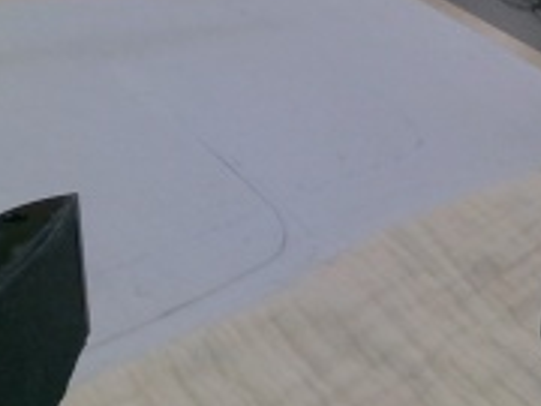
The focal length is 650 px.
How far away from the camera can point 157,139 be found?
0.291 metres

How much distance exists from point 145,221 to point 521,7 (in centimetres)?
318.0

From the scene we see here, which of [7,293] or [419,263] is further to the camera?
[419,263]

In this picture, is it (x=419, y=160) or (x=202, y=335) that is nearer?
(x=202, y=335)

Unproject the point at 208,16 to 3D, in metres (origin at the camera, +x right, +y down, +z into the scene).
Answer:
(-0.040, -0.121, 0.420)

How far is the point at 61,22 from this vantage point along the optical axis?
1.167ft

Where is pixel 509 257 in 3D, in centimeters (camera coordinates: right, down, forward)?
(10.0, 2.3, 27.5)

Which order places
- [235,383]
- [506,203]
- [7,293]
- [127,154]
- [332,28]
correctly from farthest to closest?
[332,28], [506,203], [127,154], [235,383], [7,293]

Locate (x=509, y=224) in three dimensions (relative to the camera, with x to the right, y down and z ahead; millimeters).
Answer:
(107, 9, 296)

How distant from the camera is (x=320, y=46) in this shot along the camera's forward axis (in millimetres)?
435

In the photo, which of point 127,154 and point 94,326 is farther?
point 127,154

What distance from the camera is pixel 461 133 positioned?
0.392 metres

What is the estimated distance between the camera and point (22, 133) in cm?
26.7

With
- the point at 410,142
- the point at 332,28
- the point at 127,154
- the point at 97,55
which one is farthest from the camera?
the point at 332,28

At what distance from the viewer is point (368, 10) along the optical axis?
0.523 metres

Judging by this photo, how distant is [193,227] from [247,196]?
35 millimetres

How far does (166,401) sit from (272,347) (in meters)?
0.041

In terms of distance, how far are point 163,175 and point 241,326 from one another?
91mm

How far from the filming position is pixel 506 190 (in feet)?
1.041

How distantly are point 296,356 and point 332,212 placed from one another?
0.321 ft

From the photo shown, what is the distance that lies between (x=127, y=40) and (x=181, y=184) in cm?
12.9

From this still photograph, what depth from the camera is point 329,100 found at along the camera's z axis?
373mm

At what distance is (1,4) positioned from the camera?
353 millimetres
